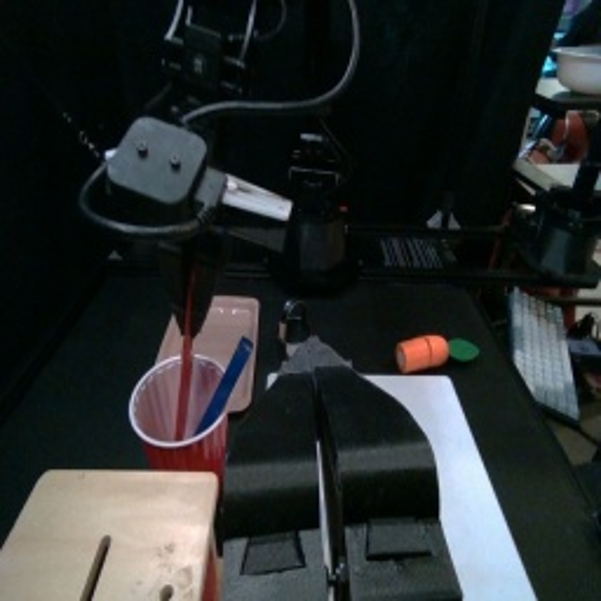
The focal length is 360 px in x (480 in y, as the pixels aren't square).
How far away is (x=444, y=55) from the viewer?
30.53 inches
